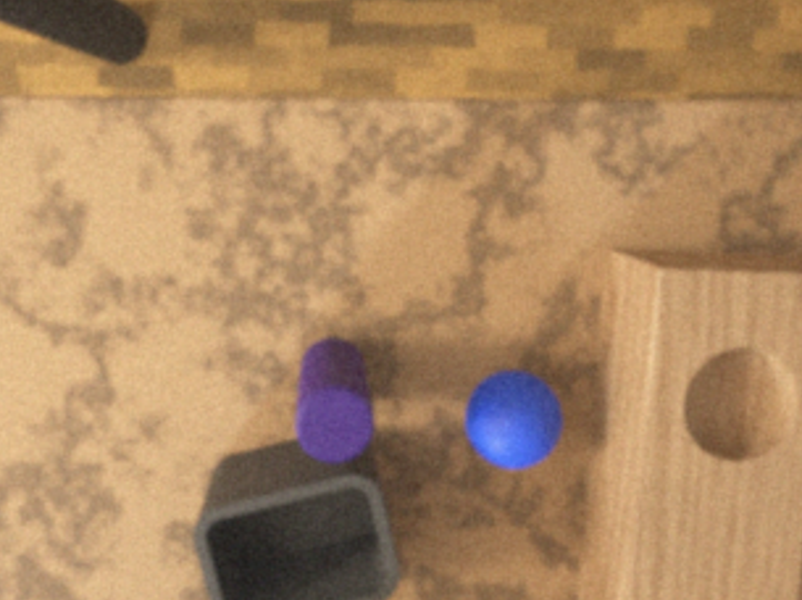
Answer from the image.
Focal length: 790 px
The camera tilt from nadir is 13 deg.
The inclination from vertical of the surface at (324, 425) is 90 deg.
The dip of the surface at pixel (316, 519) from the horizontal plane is 0 deg.
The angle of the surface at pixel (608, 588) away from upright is 0 deg.
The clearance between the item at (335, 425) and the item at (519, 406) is 5 cm.
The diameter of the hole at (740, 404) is 5 cm.
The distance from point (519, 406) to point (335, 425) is 9 cm.
